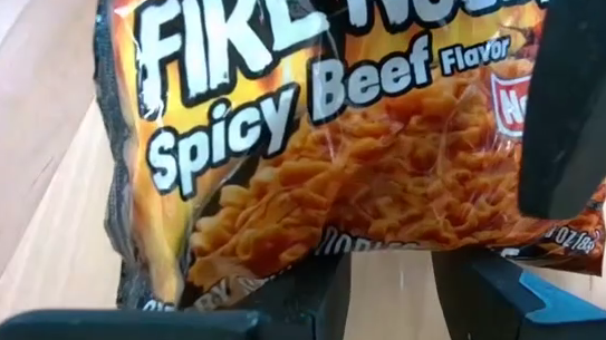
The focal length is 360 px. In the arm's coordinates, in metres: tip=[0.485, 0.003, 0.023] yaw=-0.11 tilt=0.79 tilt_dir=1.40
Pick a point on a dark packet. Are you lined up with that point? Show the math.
Dark packet: at (354, 159)
Spot straight below the gripper: (390, 237)
Gap right in the image ≈ -0.013 m
Gap up in the image ≈ 0.003 m
Image right, in the arm's axes = (cos(yaw), sin(yaw)) = (cos(-0.11), sin(-0.11)) = (0.994, -0.110)
Image up, in the arm's axes = (-sin(yaw), cos(yaw)) = (0.110, 0.994)
Move = gap right × image right + gap up × image up = -0.013 × (0.994, -0.110) + 0.003 × (0.110, 0.994) = (-0.013, 0.004) m
Target = tip + move = (0.485, 0.003) + (-0.013, 0.004) = (0.472, 0.007) m
Distance to move = √((-0.013)² + 0.004²) = 0.014 m
Lined up (within 0.02 m)? 0.014 < 0.02, so yes
